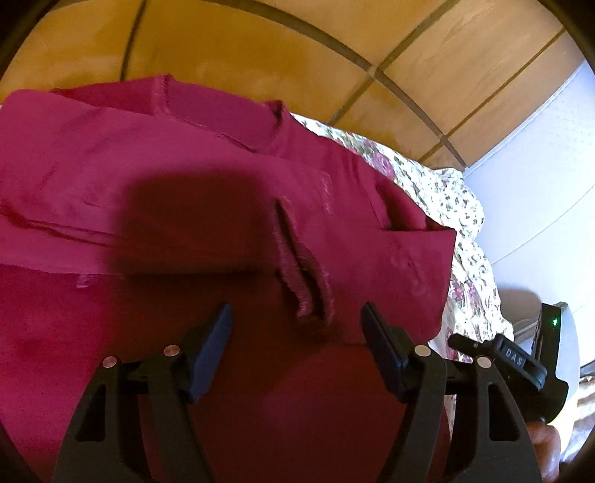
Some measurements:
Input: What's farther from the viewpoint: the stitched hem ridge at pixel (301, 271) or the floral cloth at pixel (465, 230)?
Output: The floral cloth
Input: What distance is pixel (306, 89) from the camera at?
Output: 32.2 centimeters
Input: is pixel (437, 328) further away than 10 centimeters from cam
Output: Yes
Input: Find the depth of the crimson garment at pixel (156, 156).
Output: 11.2 centimeters
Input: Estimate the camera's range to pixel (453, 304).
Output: 32.4 centimeters
